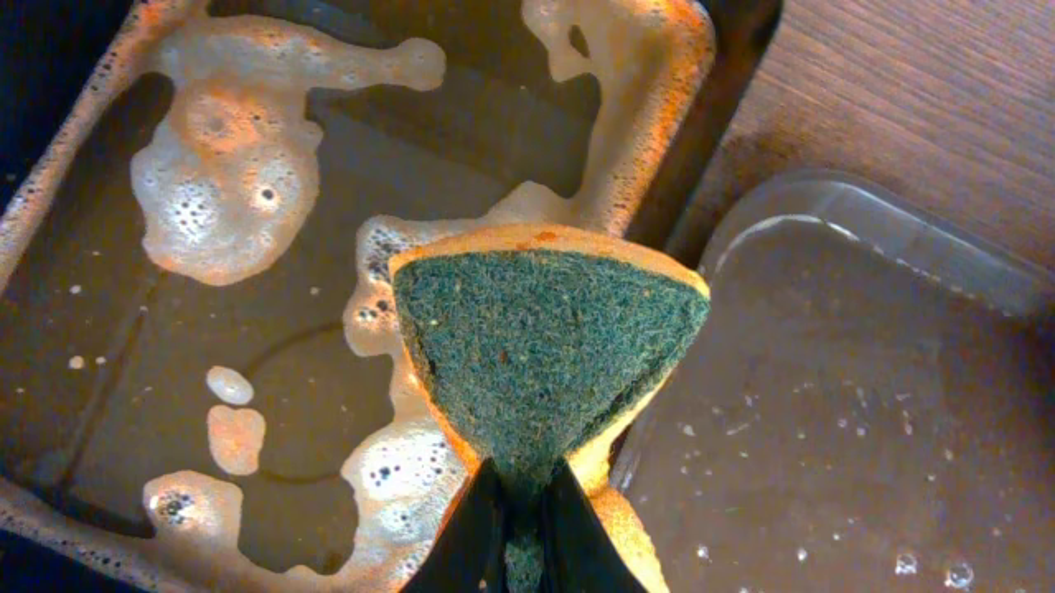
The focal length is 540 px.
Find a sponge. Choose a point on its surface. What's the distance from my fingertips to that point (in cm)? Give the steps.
Where the fingertips would meet: pixel (523, 487), depth ~ 9.5 cm
Sponge: pixel (554, 313), depth ~ 8.8 cm
Ahead = object depth - fingertip depth = 8.8 - 9.5 = -0.7 cm
Right of the fingertips ~ 0.5 cm
Down from the fingertips ~ -3.1 cm
Distance = sqrt(ahead**2 + right**2 + down**2) = sqrt((-0.7)**2 + 0.5**2 + (-3.1)**2) = 3.2 cm
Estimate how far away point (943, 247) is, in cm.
20.1
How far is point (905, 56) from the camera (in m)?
0.211
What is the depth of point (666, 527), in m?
0.191
